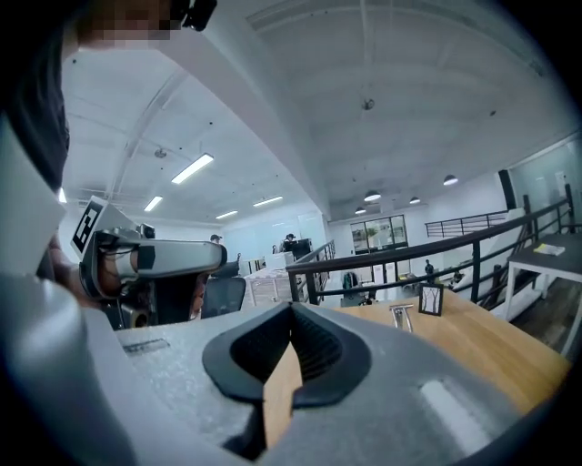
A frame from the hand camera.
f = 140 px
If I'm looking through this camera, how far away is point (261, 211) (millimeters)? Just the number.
6030
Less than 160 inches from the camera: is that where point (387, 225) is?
no
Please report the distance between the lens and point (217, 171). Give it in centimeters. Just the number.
353
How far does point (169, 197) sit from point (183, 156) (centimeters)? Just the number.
252
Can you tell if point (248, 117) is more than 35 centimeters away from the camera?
yes
